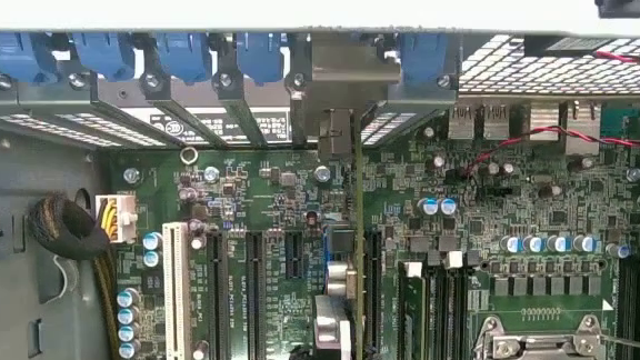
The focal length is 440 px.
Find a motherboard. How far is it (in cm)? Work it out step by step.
Location: (496, 255)
Edge pixels: (117, 254), (619, 292)
Span in the image = sqrt((619 - 117)**2 + (292 - 254)**2) = 503 px
Real span ~ 28.3 cm
Depth = focal length * real span / span in the image = 440 * 28.3 / 503 = 24.8 cm
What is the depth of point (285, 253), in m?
0.239
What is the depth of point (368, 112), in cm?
15.0
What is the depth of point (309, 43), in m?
0.121
